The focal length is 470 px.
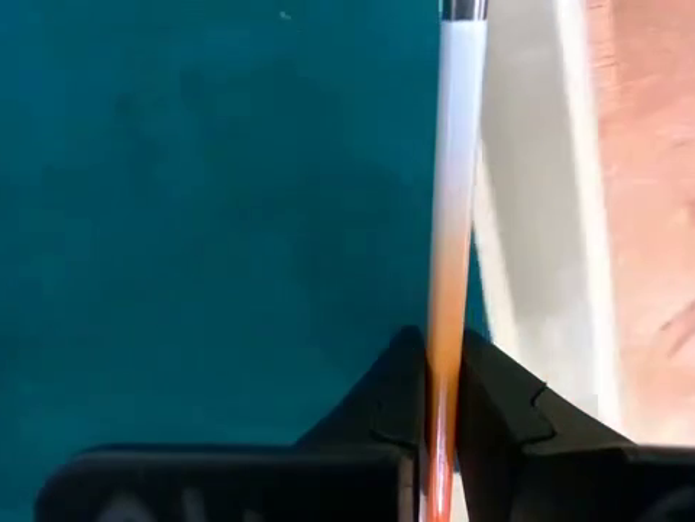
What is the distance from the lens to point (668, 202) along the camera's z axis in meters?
0.182

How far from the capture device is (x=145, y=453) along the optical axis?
3.6 cm

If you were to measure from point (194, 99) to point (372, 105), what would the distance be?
0.132ft

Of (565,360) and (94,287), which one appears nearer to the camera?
(94,287)

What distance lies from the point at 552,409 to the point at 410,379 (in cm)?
2.2

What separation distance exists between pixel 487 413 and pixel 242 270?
5.9 cm

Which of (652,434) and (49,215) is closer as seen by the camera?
(49,215)

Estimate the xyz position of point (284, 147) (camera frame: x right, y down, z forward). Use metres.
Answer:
(-0.013, -0.024, 0.102)

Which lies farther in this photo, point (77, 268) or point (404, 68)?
point (404, 68)

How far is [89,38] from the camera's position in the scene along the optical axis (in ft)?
0.274

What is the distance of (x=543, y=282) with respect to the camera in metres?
0.142

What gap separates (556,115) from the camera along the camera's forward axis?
0.124 metres

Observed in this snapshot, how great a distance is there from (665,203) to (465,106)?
15.5 cm

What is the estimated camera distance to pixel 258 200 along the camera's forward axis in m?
0.102

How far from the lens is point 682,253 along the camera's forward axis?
0.193 meters

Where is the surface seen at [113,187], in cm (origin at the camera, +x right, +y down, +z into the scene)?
(-4.3, -1.4, 8.9)

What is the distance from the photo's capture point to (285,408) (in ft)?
0.366
